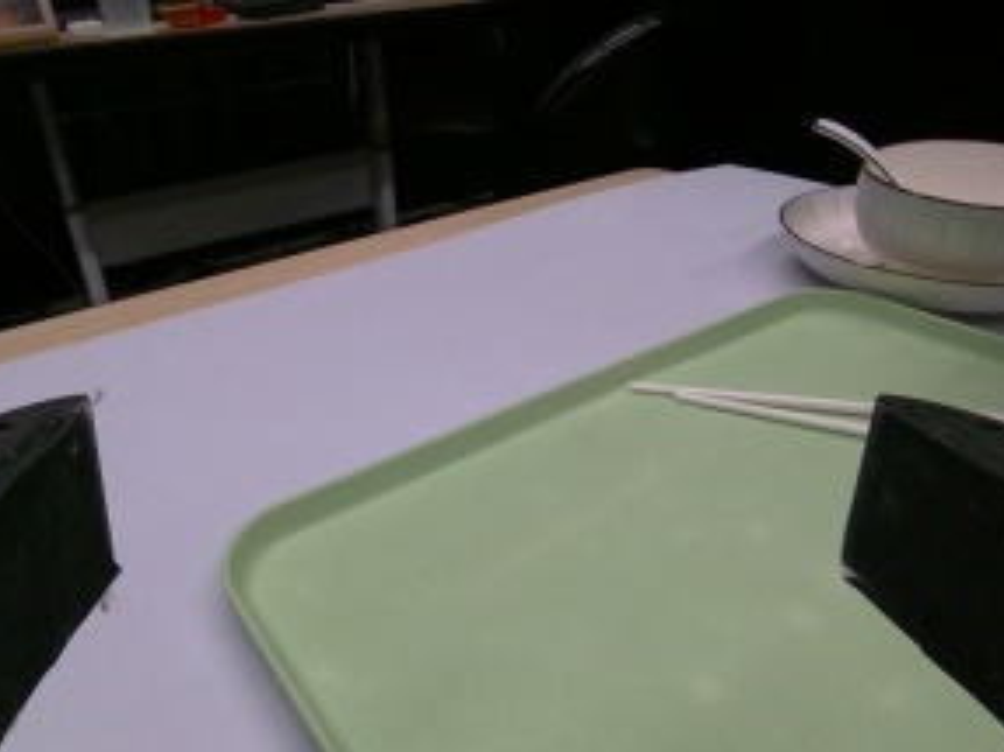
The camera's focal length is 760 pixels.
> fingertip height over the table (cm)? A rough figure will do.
13 cm
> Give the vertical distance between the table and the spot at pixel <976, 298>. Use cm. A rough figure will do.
2 cm
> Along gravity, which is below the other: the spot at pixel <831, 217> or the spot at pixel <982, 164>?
The spot at pixel <831, 217>
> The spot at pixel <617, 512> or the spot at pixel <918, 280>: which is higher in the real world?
The spot at pixel <918, 280>
